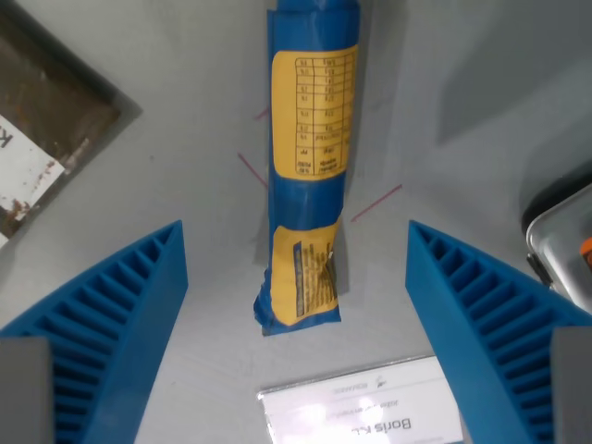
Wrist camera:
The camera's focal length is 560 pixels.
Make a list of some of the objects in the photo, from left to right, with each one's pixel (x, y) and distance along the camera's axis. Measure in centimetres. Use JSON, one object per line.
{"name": "brown package", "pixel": [47, 101], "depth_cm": 23.8}
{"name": "blue plastic tube package", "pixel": [313, 43], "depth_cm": 20.1}
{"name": "white name badge", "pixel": [411, 401], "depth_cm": 30.6}
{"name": "silver metal case", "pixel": [555, 240], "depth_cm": 24.7}

